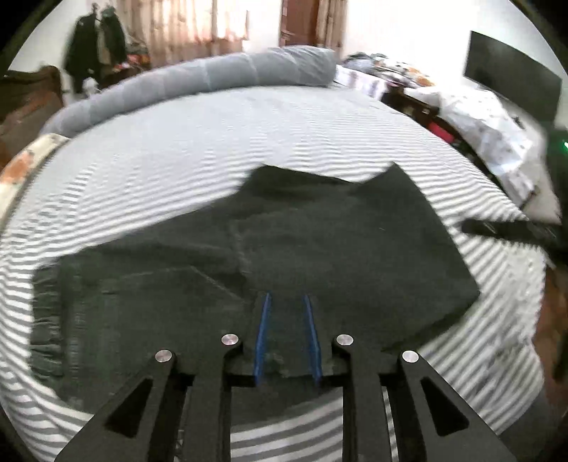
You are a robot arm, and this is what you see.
Prompt: Nearer to camera: the striped bed seen at [248, 142], or the long grey bolster seen at [213, 81]? Tell me briefly.
Response: The striped bed is closer to the camera.

Prompt: Can you tell how far pixel [280, 410] is from the camera? Tell me briefly.
Response: Maybe 0.129 m.

Prompt: what depth is pixel [353, 117] at
Tell me briefly.
Response: I'd say 0.554 m.

Prompt: please estimate depth for pixel [347, 288]
Tell me briefly.
Response: Estimated at 0.197 m.

